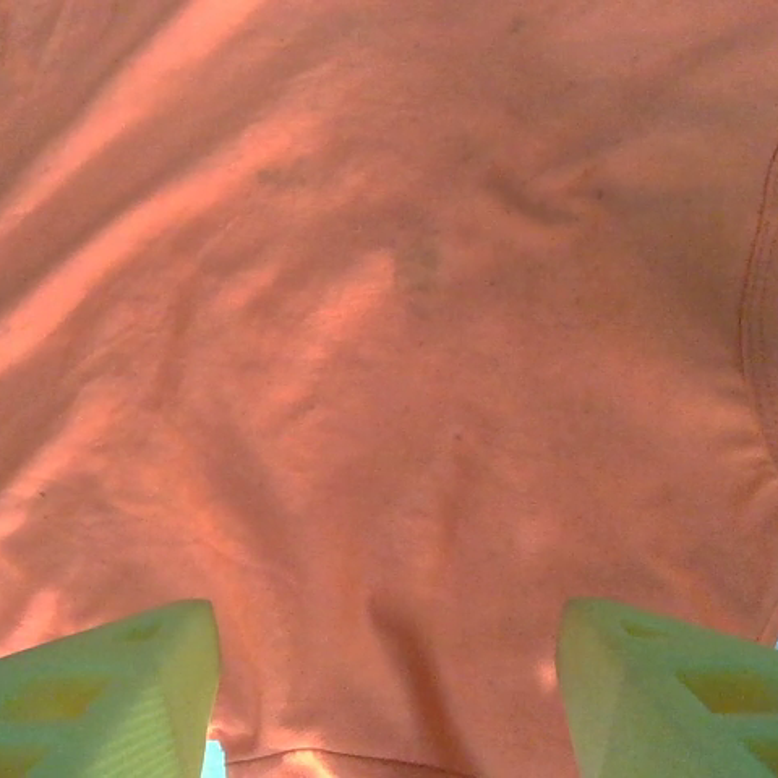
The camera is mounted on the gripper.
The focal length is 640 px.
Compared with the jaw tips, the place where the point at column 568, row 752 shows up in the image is lower.
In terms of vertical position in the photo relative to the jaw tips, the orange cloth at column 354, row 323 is further up.
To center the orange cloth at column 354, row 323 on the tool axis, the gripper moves 1.2 centimetres left and 2.0 centimetres down.
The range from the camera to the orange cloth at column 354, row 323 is 27.1 centimetres.
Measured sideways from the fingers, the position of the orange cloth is 1.2 centimetres left.
